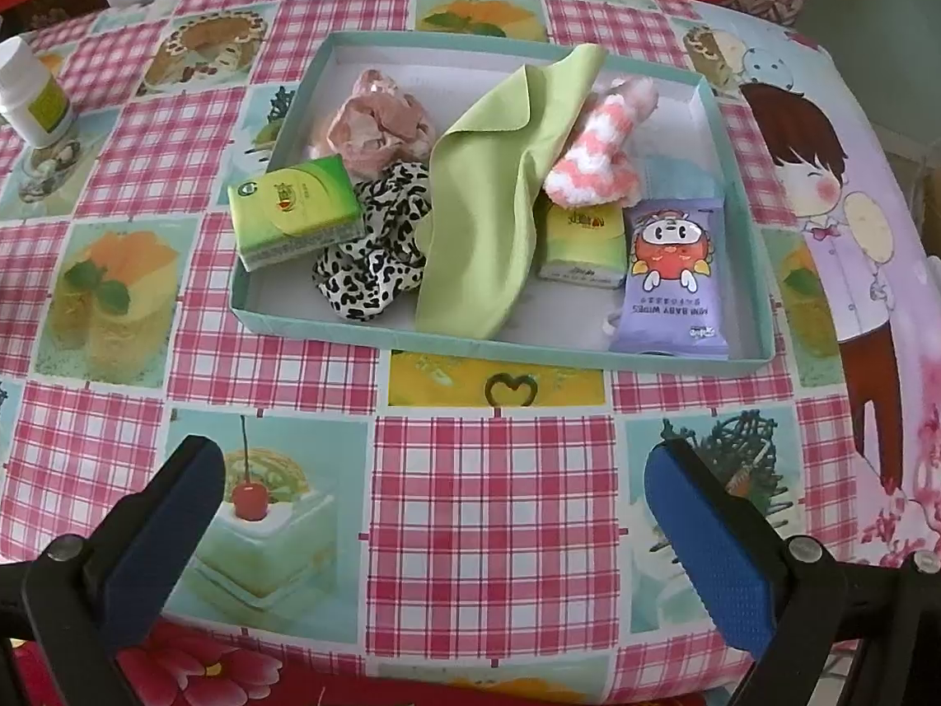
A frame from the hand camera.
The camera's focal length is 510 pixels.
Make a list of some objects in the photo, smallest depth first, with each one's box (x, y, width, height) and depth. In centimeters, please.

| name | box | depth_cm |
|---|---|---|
| pink white fuzzy scrunchie | [543, 77, 115, 131] | 23.0 |
| green yellow box | [228, 155, 137, 117] | 23.6 |
| purple snack package | [611, 199, 118, 159] | 23.7 |
| green yellow box | [537, 199, 90, 89] | 25.8 |
| green cloth | [414, 44, 192, 295] | 26.2 |
| teal container | [229, 30, 546, 346] | 27.0 |
| pink scrunchie | [311, 68, 124, 112] | 27.5 |
| teal rectangular tray | [230, 31, 545, 345] | 35.2 |

